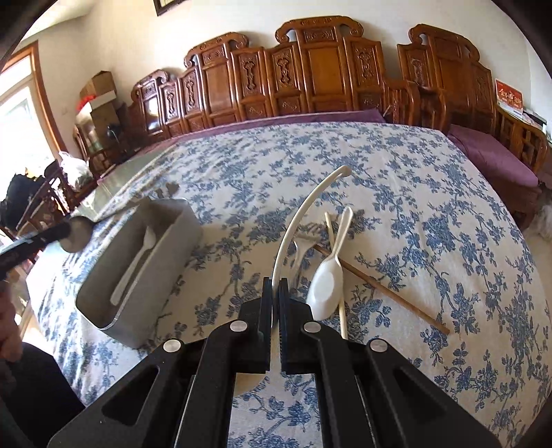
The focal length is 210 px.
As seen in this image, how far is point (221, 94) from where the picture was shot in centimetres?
118.5

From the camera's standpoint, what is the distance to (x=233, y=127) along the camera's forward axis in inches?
45.90

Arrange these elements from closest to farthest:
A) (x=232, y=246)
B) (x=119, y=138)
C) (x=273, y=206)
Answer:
1. (x=232, y=246)
2. (x=273, y=206)
3. (x=119, y=138)

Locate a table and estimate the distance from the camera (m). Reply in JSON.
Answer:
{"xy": [431, 179], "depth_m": 0.292}

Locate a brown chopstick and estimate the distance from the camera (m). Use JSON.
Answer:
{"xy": [391, 293], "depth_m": 0.180}

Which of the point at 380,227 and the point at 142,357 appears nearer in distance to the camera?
the point at 142,357

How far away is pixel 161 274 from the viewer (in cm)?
21.9

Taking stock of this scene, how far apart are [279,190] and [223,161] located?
21.9 centimetres

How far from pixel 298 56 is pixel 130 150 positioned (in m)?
1.62

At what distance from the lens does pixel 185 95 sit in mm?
1247

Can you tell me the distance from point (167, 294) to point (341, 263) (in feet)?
0.67

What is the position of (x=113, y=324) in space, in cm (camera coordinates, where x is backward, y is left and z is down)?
(-14.8, 15.6, 8.9)

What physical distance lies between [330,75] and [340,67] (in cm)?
8.3

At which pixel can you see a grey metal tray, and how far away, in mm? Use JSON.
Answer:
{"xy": [162, 272], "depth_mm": 220}

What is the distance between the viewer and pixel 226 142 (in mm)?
594

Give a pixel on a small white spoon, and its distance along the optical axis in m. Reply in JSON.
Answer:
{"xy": [328, 279], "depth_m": 0.186}

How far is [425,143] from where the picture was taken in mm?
395

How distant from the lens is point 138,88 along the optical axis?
127.2 centimetres

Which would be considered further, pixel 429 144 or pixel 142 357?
pixel 429 144

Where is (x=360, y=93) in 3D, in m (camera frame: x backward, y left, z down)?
(-0.943, -0.484, -0.788)

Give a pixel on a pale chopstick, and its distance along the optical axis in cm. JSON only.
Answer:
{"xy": [332, 241], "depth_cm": 24.3}

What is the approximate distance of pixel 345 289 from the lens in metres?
0.20

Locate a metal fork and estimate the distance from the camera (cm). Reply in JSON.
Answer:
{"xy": [300, 248], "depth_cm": 23.8}
